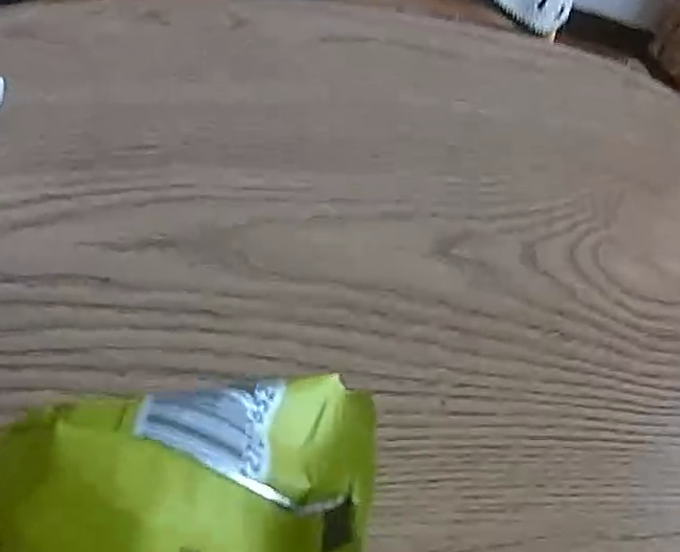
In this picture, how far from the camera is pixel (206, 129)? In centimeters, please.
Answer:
The depth is 21.7 centimeters.
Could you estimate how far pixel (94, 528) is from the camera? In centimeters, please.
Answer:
6.1 centimeters from the camera.
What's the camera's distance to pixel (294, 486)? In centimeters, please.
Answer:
8.4 centimeters.
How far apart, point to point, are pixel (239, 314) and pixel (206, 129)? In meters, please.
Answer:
0.088 meters or so.
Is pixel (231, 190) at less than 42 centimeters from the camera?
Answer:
yes
